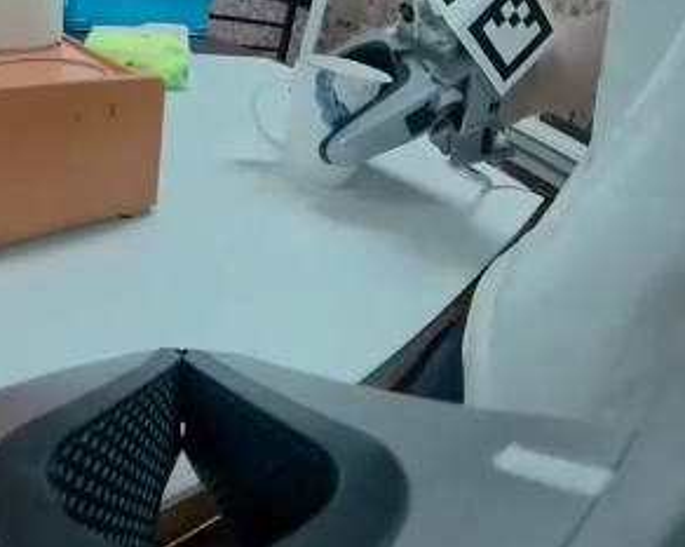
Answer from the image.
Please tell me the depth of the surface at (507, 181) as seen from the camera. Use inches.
20.2 in
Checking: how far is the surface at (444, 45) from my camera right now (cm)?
23.1 cm
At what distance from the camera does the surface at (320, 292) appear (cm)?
20.1 cm
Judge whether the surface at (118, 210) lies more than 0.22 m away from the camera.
No
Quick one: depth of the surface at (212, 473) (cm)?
10.0 cm
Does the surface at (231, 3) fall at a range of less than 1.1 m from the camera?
No
